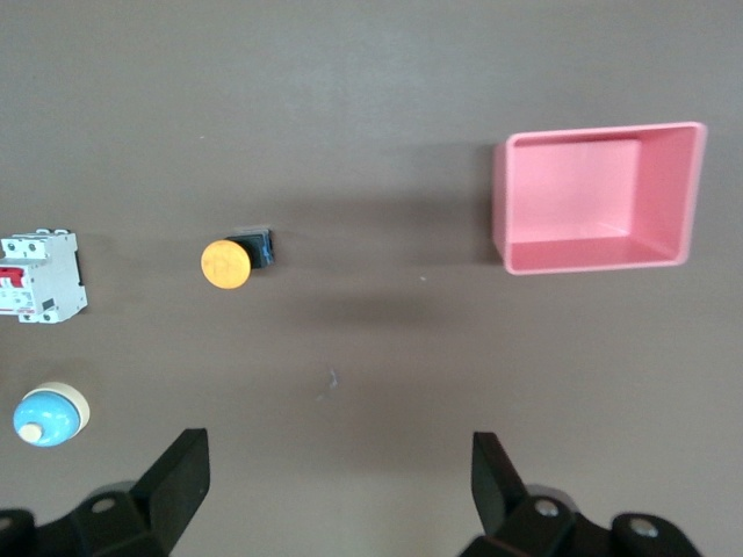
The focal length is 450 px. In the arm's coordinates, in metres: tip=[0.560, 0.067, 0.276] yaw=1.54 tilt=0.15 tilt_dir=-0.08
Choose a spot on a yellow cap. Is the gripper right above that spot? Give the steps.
Yellow cap: pixel (225, 261)
Spot straight below the gripper: (361, 265)
Gap right in the picture ~ -0.104 m
Gap up in the picture ~ 0.024 m
Picture right, in the arm's axes = (cos(yaw), sin(yaw)) = (cos(1.54), sin(1.54)) = (0.031, 1.000)
Picture up, in the arm's axes = (-sin(yaw), cos(yaw)) = (-1.000, 0.031)
Move = gap right * picture right + gap up * picture up = -0.104 * (0.031, 1.000) + 0.024 * (-1.000, 0.031) = (-0.027, -0.103) m
Target = tip + move = (0.560, 0.067) + (-0.027, -0.103) = (0.533, -0.036) m
Length of the move = sqrt((-0.027)**2 + (-0.103)**2) = 0.106 m
Lined up (within 0.02 m)? 0.106 >= 0.02, so no
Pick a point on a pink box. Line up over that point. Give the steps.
Pink box: pixel (599, 197)
Spot straight below the gripper: (361, 265)
Gap right in the picture ~ 0.219 m
Gap up in the picture ~ 0.062 m
Picture right, in the arm's axes = (cos(yaw), sin(yaw)) = (cos(1.54), sin(1.54)) = (0.031, 1.000)
Picture up, in the arm's axes = (-sin(yaw), cos(yaw)) = (-1.000, 0.031)
Move = gap right * picture right + gap up * picture up = 0.219 * (0.031, 1.000) + 0.062 * (-1.000, 0.031) = (-0.055, 0.221) m
Target = tip + move = (0.560, 0.067) + (-0.055, 0.221) = (0.505, 0.288) m
Length of the move = sqrt((-0.055)**2 + 0.221**2) = 0.228 m
Already lined up (within 0.02 m)? 0.228 >= 0.02, so no
